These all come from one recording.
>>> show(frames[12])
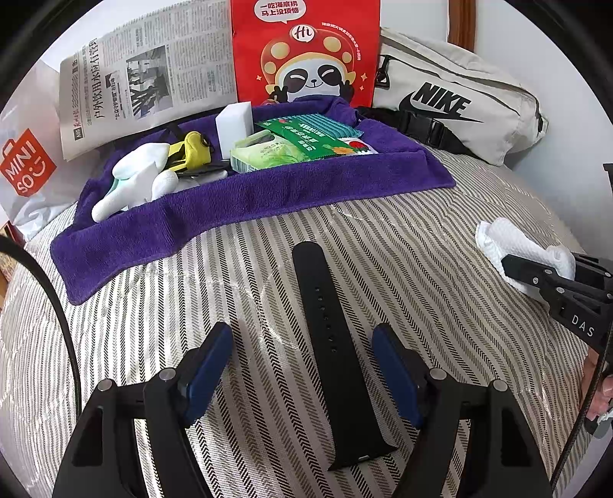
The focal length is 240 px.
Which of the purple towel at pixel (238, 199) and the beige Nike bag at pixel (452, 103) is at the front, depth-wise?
The purple towel.

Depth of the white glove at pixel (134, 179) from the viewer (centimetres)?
Approximately 14.4 cm.

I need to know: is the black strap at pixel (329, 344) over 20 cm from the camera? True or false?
False.

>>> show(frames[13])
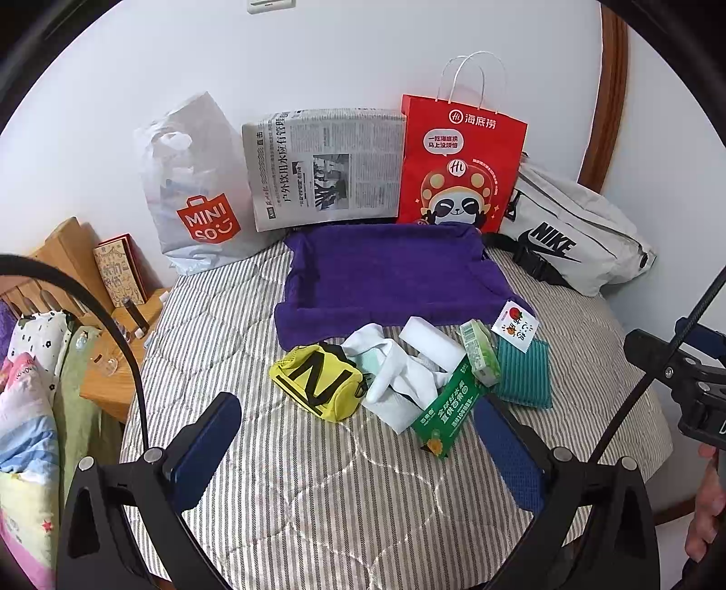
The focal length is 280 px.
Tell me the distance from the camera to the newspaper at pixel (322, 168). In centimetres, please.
Approximately 42.5 cm.

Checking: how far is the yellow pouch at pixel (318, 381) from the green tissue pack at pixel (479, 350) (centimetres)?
Approximately 19.1 cm.

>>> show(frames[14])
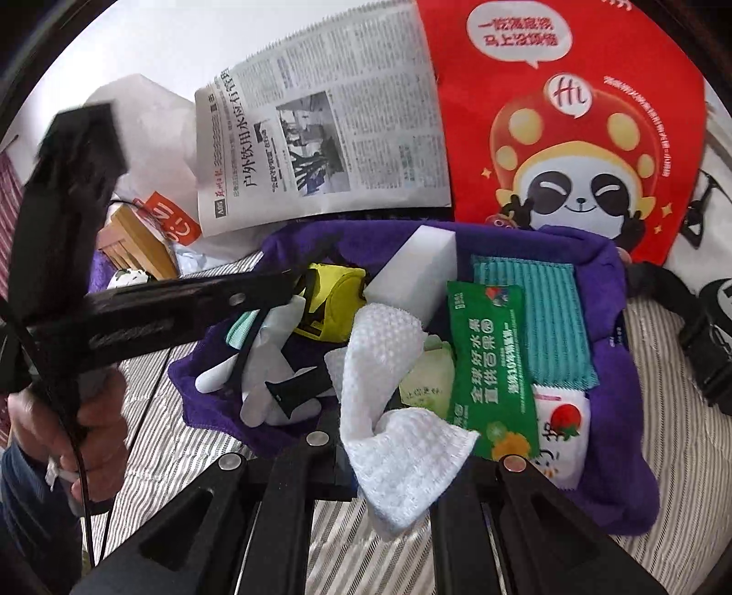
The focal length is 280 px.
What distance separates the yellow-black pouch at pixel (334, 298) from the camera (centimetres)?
Approximately 20.6 cm.

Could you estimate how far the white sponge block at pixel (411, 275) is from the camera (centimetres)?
Approximately 17.8 cm.

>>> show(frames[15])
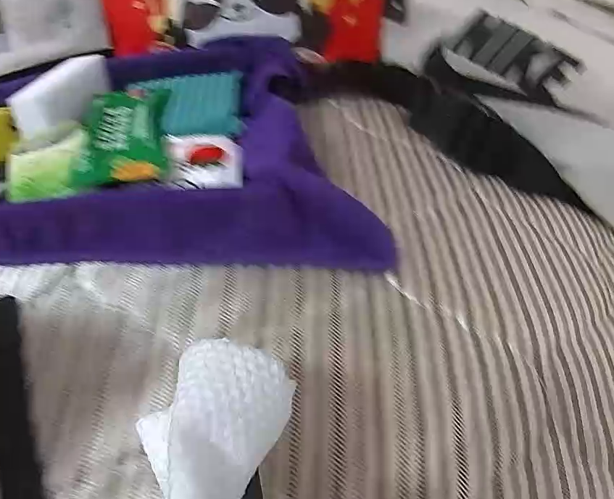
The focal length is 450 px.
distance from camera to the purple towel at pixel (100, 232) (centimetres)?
Approximately 19.8 cm.

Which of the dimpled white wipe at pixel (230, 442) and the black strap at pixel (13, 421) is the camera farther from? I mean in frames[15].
The black strap.

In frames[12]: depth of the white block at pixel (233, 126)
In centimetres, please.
Approximately 19.9 cm.

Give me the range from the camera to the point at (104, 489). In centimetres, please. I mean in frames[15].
Approximately 12.9 cm.

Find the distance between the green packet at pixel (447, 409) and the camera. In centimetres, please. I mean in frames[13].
Approximately 28.7 cm.

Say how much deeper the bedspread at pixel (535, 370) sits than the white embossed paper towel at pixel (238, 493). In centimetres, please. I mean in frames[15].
Approximately 9.7 cm.

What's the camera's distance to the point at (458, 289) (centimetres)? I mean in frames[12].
Approximately 13.6 cm.

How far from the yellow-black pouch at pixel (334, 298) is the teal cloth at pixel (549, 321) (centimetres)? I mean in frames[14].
Approximately 15.6 cm.

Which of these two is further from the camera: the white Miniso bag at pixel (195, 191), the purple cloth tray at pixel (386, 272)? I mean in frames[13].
The purple cloth tray.

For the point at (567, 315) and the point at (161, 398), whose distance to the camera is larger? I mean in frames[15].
The point at (567, 315).

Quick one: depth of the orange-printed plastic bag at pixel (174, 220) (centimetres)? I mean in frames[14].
Approximately 27.0 cm.

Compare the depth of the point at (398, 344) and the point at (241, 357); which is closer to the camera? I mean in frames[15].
The point at (241, 357).

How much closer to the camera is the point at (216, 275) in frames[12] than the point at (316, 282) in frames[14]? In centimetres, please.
10.6 cm.

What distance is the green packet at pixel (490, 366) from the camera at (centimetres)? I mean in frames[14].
Approximately 15.5 cm.

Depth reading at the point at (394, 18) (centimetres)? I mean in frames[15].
Approximately 32.0 cm.

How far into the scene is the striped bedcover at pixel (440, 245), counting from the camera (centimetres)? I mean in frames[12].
Approximately 16.2 cm.

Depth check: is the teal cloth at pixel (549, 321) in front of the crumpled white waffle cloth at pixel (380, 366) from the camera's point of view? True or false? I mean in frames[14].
False.

